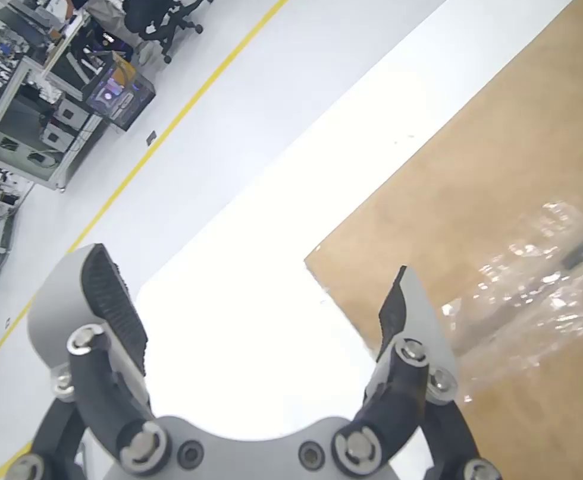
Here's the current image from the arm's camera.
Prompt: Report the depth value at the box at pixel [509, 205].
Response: 19.6 centimeters

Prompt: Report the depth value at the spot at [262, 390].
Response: 40.2 centimeters

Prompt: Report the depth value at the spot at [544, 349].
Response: 16.2 centimeters

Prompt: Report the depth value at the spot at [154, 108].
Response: 226.7 centimeters

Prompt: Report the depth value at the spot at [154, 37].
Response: 233.9 centimeters

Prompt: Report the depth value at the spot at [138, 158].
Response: 212.2 centimeters

